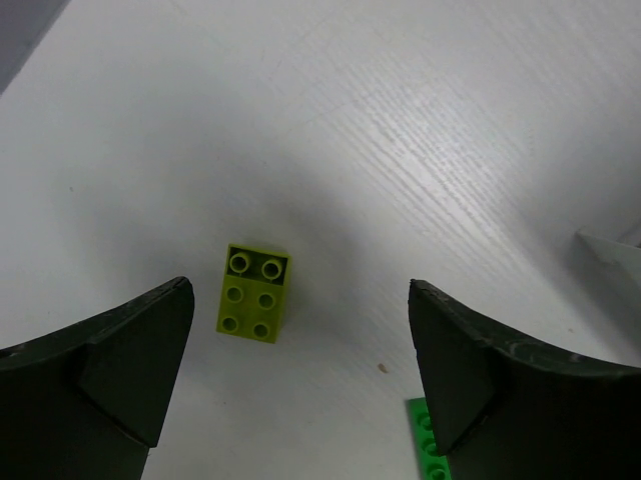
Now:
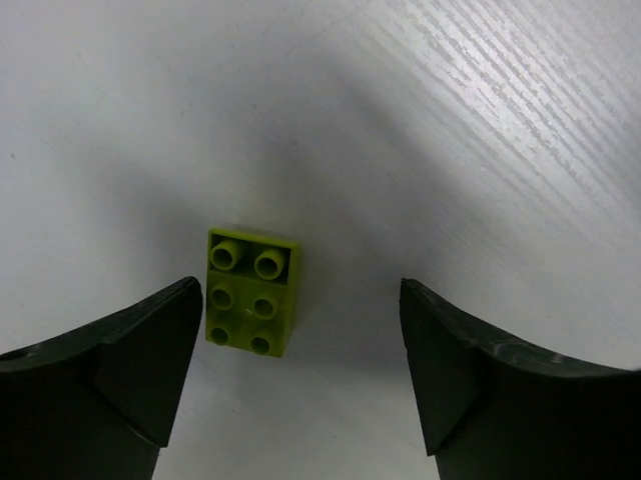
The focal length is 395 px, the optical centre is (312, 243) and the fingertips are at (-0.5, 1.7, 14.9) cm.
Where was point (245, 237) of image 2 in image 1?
[254, 249]
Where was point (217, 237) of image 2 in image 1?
[234, 249]
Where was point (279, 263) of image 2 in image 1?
[279, 268]
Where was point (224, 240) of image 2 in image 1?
[240, 251]
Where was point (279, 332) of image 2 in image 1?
[275, 322]
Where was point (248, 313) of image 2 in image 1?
[254, 305]
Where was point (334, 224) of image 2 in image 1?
[315, 245]
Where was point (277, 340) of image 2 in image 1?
[273, 328]
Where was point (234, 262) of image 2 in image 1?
[247, 267]
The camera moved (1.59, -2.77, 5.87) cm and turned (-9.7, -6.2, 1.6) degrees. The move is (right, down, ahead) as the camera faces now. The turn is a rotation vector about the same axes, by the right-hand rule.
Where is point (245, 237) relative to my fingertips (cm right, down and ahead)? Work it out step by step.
Same point in image 1: (254, 249)
Lens distortion: small
Without the rotation = (254, 249) rotated by (9.7, 6.2, -1.6) degrees = (296, 183)
Shift in y = 183 - 237 = -54 px
Pixels from centre = 183 - 243 = -60 px
Depth = (focal length * move down - pixels from centre * move ahead) / shift = (395 * (-2.77) - (-60) * 5.87) / (-54) = (-1094.15 - (-352.2)) / (-54) = -741.95 / (-54) = 13.7 cm
Right of the camera = (x - centre x) * depth / focal length = (245 - 312) * 13.7 / 395 = -2.3 cm
Down from the camera = (y - centre y) * depth / focal length = (237 - 243) * 13.7 / 395 = -0.2 cm
Offset = (right, down, depth) - fingertips = (-2.3, -0.2, 13.7) - (-0.5, 1.7, 14.9) = (-1.8, -1.9, -1.2) cm
Between the fingers? no
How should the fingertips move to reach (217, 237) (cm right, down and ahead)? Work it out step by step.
Same point in image 1: (234, 249)
Lens distortion: small
Without the rotation = (234, 249) rotated by (9.7, 6.2, -1.6) degrees = (276, 184)
Shift in x = 276 - 217 = 59 px
Pixels from centre = 276 - 312 = -36 px
Depth = (focal length * move right - pixels from centre * move ahead) / shift = (395 * 1.59 - (-36) * 5.87) / 59 = (628.05 - (-211.32)) / 59 = 839.37 / 59 = 14.2 cm
Right of the camera = (x - centre x) * depth / focal length = (217 - 312) * 14.2 / 395 = -3.4 cm
Down from the camera = (y - centre y) * depth / focal length = (237 - 243) * 14.2 / 395 = -0.2 cm
Offset = (right, down, depth) - fingertips = (-3.4, -0.2, 14.2) - (-0.5, 1.7, 14.9) = (-2.9, -1.9, -0.7) cm
Between the fingers? maybe
